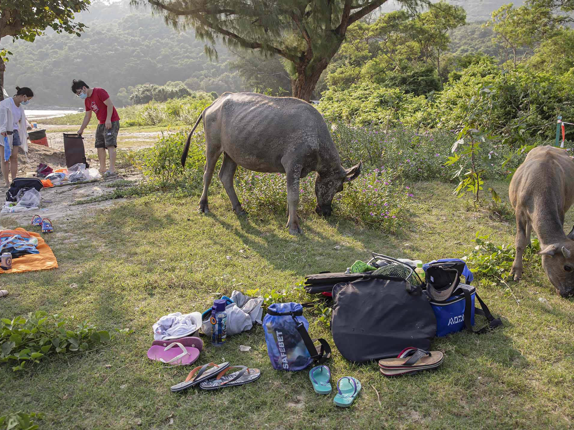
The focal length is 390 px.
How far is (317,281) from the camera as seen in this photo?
414 centimetres

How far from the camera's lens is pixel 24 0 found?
10.2 metres

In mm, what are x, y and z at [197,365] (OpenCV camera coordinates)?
(-771, 1308, 3378)

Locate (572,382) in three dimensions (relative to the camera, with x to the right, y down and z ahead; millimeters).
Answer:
(2287, 1342, 3022)

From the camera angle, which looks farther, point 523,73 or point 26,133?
point 523,73

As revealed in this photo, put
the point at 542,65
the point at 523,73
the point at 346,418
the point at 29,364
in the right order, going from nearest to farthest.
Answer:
the point at 346,418 < the point at 29,364 < the point at 523,73 < the point at 542,65

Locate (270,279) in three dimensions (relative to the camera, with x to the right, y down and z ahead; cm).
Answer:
(-21, 81, 487)

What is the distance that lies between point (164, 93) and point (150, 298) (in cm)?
4856

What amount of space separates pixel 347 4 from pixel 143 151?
926 cm

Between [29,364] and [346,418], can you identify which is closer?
[346,418]

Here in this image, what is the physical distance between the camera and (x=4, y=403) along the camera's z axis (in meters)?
2.91

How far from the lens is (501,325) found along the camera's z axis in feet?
12.5

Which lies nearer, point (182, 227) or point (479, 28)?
point (182, 227)

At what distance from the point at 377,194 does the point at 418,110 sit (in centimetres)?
1052

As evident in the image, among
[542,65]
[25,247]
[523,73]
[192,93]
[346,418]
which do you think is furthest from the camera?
[192,93]

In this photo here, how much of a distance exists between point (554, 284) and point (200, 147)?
7734mm

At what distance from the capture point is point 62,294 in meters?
4.54

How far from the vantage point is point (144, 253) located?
5.75 meters

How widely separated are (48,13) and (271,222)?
995cm

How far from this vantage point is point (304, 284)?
431 centimetres

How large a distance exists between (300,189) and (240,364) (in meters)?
4.72

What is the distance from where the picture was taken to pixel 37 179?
8409mm

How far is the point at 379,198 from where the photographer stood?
7.00 meters
